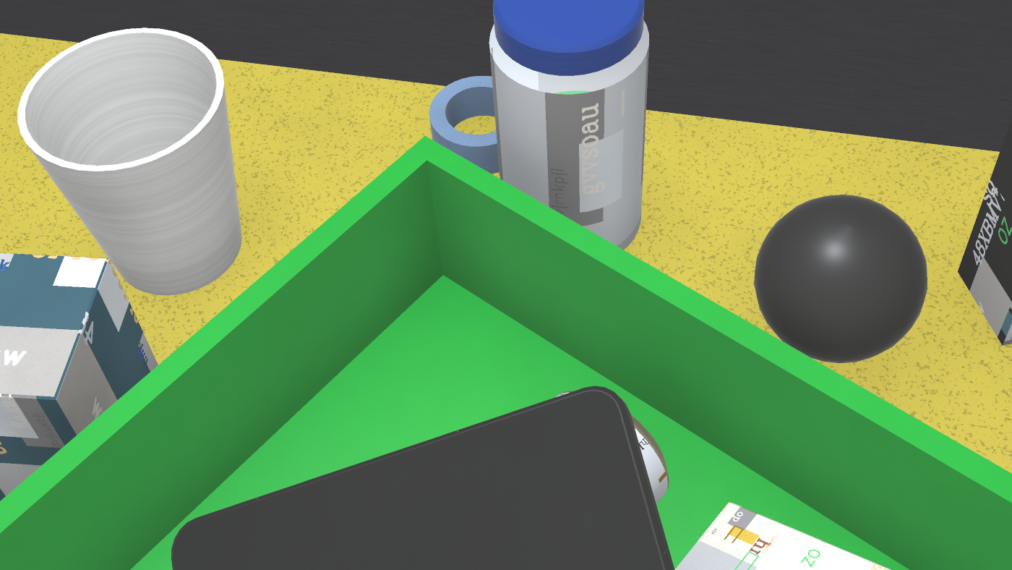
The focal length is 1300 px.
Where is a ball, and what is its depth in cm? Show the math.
Position in the image: (841, 278)
Opposite edges: (767, 235), (915, 320)
Apparent size = sqrt((915 - 767)**2 + (320 - 235)**2) = 171 px
True size ~ 6.4 cm
Distance from the camera = focal length * true size / apparent size = 1300 * 6.4 / 171 = 48.7 cm
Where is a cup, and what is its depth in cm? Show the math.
Position in the image: (131, 117)
Opposite edges: (79, 42), (235, 259)
Apparent size = sqrt((235 - 79)**2 + (259 - 42)**2) = 267 px
True size ~ 11.2 cm
Distance from the camera = focal length * true size / apparent size = 1300 * 11.2 / 267 = 54.5 cm
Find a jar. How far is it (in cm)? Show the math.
Position in the image: (573, 107)
Opposite edges: (496, 124), (645, 124)
Apparent size = 645 - 496 = 149 px
True size ~ 5.9 cm
Distance from the camera = focal length * true size / apparent size = 1300 * 5.9 / 149 = 51.5 cm
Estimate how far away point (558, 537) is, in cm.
37.7
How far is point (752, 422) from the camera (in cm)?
47.6
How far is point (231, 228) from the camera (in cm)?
56.6
